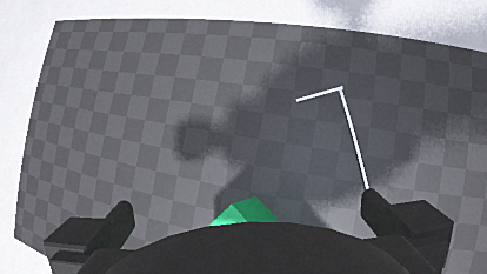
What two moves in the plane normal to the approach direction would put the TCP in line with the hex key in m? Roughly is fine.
0.06 metres right; 0.03 metres up
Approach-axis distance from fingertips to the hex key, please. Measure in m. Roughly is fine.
0.06 metres
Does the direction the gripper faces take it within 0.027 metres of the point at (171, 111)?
no
